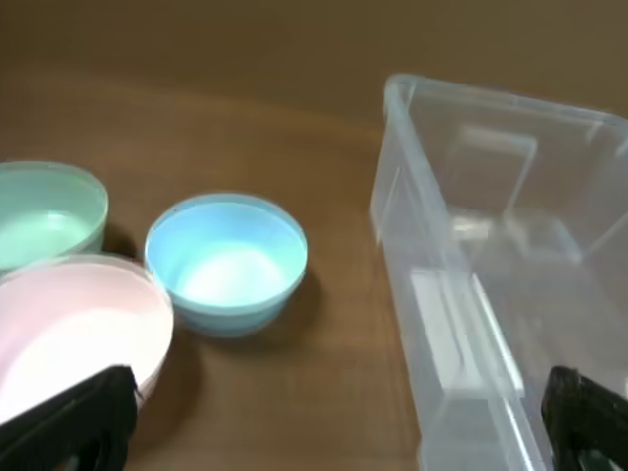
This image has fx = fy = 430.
Operator: Say whether the pale pink bowl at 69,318 is less than 200 millimeters from the pincer tips. (Y/N)
Robot: N
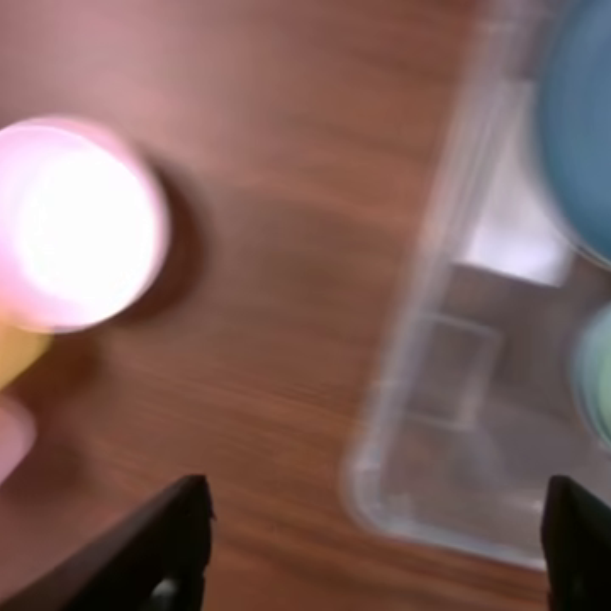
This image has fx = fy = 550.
Operator: Say whether the pale pink bowl at 53,218 is less than 500 millimeters from the pincer tips. (Y/N)
Robot: Y
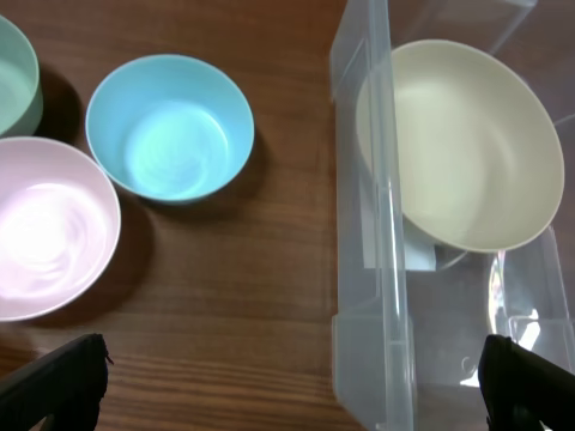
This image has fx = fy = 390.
Operator: Say whether the pale pink bowl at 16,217 is less than 700 millimeters from the pincer tips. (Y/N)
Robot: Y
